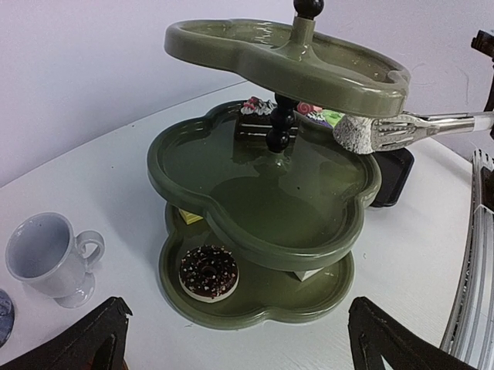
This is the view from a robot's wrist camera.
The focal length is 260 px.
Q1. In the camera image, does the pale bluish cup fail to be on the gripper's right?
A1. Yes.

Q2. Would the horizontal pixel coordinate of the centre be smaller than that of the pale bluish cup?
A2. No.

